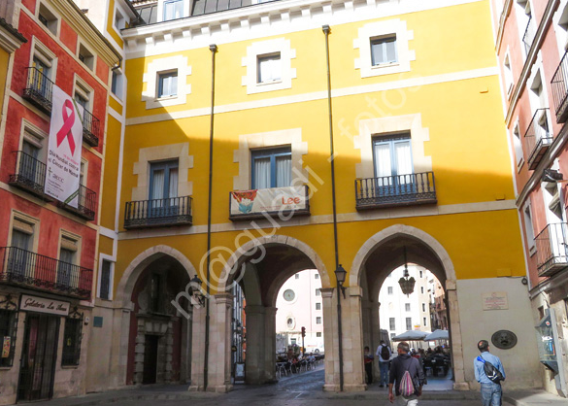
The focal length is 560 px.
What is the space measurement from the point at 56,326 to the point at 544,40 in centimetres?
1573

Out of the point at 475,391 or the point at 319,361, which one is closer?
the point at 475,391

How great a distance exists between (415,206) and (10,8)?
1359 centimetres

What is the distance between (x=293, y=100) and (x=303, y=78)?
0.94m

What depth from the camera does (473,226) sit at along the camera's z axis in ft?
58.0

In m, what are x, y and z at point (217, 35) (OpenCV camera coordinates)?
(-2.55, -6.49, 21.94)

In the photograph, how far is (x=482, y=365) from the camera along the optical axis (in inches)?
350

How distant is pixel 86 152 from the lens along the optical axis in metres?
19.8

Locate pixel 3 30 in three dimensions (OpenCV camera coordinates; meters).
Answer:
(-7.76, -4.77, 15.83)

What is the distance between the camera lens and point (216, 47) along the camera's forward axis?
21644 millimetres

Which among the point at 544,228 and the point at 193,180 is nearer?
the point at 544,228

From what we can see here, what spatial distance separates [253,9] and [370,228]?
30.9 feet

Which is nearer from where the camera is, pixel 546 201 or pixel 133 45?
pixel 546 201

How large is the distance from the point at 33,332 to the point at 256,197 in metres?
7.99

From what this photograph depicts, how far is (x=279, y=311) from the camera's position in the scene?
212 ft

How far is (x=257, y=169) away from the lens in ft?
67.2

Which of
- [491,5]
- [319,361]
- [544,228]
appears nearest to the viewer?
[544,228]

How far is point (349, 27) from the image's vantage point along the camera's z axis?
67.2 feet

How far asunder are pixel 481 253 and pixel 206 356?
9508 millimetres

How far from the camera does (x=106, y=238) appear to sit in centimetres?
2043

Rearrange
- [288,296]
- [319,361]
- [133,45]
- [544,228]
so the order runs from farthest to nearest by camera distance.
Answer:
[288,296], [319,361], [133,45], [544,228]

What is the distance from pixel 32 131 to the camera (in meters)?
17.3

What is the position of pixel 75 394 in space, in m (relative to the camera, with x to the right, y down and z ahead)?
(-6.58, 6.05, 17.97)
